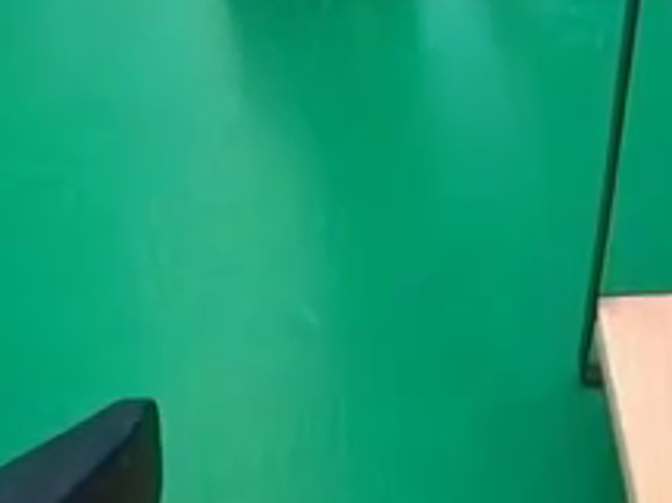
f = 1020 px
Pixel column 398, row 145 vs pixel column 367, row 351: how much deeper into the scene is the first?
1: 144 millimeters 2: 93 millimeters 3: 39 millimeters 4: 60 millimeters
Answer:
2
What depth does the camera see pixel column 114, row 160 at?
1: 1083 millimeters 2: 4636 millimeters 3: 2241 millimeters 4: 524 millimeters
Answer:
4
For this image, determine the depth of pixel column 145, row 67.
1: 986 millimeters 2: 342 millimeters 3: 201 millimeters 4: 581 millimeters
Answer:
4
pixel column 432, row 148 further than 800 millimeters from cam
1: Yes 2: No
Answer:
2
